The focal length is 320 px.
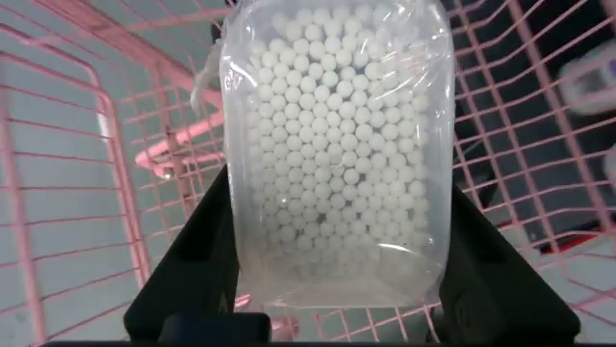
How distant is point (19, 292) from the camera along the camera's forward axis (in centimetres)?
86.5

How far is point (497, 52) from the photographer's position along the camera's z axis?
42.2 centimetres

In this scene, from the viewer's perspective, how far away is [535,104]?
410 millimetres

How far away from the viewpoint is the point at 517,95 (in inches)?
16.16

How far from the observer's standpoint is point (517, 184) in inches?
15.60

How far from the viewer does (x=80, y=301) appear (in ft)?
2.794

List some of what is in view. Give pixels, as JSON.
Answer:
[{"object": "pack", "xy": [337, 144]}]

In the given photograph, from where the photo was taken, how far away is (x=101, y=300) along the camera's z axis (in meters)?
0.854
